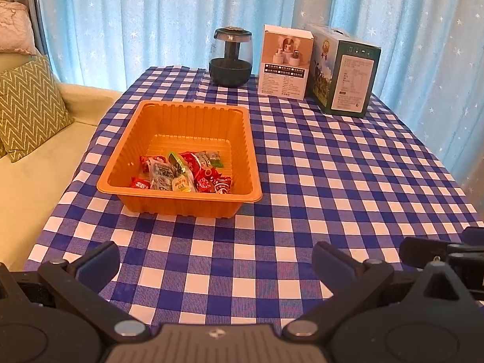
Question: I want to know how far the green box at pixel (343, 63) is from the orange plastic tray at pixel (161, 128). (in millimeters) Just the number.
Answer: 466

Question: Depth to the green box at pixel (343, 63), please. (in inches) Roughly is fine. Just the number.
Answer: 25

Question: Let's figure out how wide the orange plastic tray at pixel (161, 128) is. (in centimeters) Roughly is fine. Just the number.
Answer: 22

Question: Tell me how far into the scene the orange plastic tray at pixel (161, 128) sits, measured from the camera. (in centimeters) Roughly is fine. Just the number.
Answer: 59

